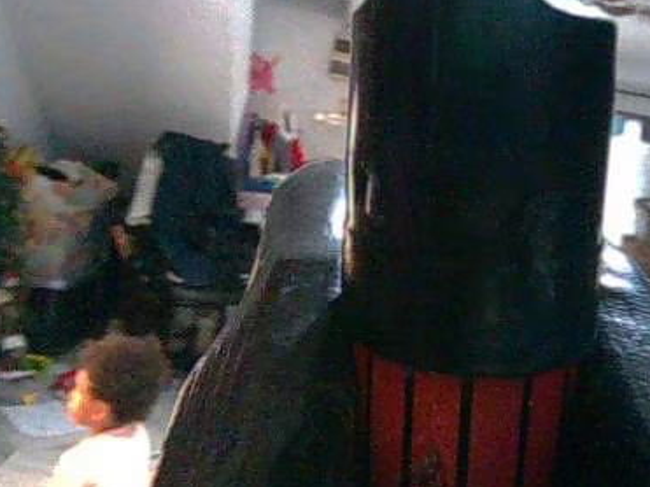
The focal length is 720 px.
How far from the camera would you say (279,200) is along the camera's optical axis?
8.7 centimetres

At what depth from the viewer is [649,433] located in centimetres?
5.4

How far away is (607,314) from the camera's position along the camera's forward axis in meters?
0.065

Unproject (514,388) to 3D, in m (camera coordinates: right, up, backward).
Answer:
(0.016, -0.012, -0.059)

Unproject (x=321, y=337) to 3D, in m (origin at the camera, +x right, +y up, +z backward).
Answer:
(0.000, -0.008, -0.062)

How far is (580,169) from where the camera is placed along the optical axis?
55mm

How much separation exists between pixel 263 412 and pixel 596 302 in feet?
0.099

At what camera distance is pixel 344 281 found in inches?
2.59

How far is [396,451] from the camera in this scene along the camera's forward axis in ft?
0.208

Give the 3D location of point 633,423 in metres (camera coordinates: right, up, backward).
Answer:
(0.024, -0.014, -0.056)

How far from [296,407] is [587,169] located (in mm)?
30

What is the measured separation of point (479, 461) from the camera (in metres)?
0.062

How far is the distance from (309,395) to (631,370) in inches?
1.07

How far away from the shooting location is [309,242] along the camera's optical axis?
0.241ft

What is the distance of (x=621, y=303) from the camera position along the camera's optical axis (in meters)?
0.066

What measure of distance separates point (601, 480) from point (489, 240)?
0.021m

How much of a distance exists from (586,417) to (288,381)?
25 millimetres
